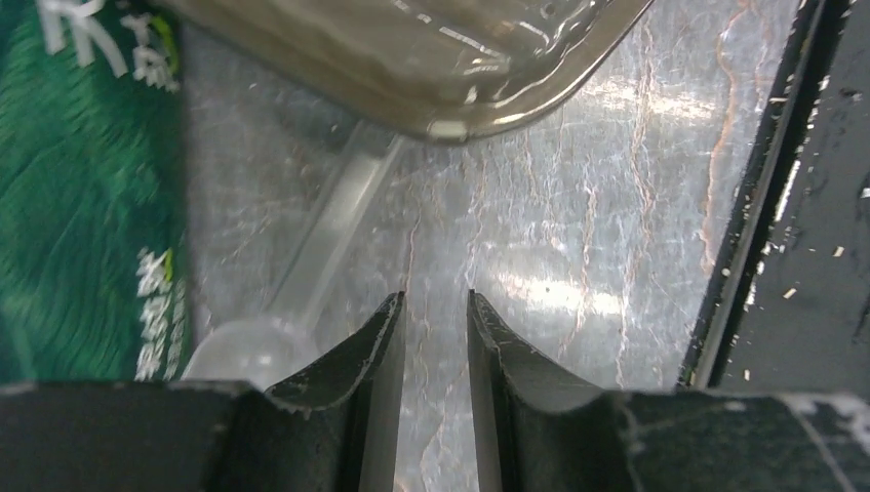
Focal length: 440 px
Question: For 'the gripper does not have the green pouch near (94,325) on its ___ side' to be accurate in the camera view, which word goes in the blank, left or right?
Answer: right

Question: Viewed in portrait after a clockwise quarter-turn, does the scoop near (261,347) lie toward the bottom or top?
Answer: top

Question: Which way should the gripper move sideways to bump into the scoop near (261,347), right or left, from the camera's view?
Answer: left

